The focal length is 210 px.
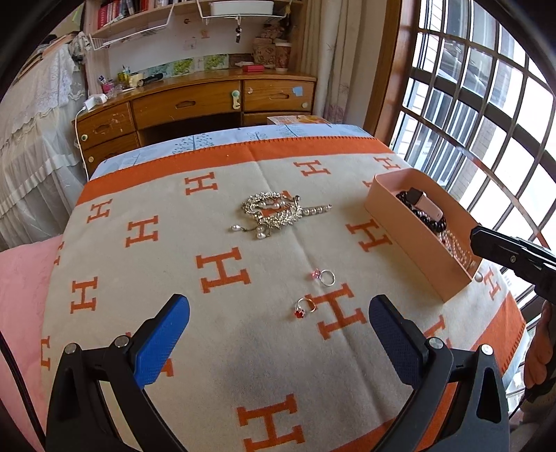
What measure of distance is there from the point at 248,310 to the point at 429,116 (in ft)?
2.878

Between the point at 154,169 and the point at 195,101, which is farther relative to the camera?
the point at 195,101

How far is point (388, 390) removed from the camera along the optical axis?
128 mm

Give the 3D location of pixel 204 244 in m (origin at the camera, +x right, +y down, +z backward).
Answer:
(-0.077, 0.009, -0.220)

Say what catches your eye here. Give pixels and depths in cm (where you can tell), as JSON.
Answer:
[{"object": "red-stone ring", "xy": [305, 307]}, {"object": "pink-stone ring", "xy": [324, 277]}, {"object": "wooden desk", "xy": [195, 104], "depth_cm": 74.1}, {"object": "barred window", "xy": [486, 114]}, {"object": "pink cushion", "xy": [21, 277]}]

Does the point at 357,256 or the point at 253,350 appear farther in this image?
the point at 357,256

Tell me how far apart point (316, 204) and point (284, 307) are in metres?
0.144

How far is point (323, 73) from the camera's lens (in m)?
0.748

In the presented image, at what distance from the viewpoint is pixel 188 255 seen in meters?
0.209

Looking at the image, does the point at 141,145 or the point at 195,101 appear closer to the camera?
the point at 195,101

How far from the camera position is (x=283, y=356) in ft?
0.498

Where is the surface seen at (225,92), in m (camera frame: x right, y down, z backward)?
(-0.217, -0.612, -0.742)

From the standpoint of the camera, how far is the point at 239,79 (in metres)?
0.712

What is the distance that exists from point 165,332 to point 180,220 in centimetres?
18.5

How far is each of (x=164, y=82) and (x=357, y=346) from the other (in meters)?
1.189

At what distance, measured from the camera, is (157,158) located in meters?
0.343

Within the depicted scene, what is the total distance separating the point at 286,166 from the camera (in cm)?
32.6

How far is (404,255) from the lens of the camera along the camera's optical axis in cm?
22.4
